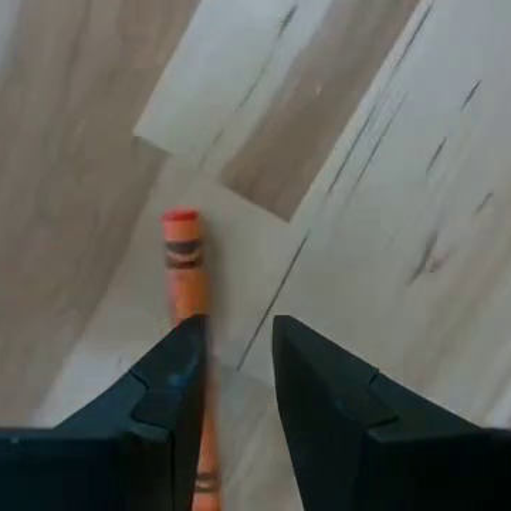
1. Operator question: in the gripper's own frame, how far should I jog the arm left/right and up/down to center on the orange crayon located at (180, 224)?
15 mm left; 26 mm up
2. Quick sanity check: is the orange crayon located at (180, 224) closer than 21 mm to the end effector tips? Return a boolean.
false
